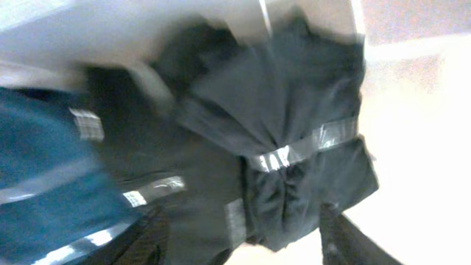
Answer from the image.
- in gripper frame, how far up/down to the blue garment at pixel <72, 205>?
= Down by 2.2 inches.
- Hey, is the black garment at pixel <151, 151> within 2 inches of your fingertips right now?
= Nope.
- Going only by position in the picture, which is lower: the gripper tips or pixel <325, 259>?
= Pixel <325, 259>.
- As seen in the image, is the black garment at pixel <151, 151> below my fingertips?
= Nope.
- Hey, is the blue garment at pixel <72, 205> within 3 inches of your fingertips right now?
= Nope.
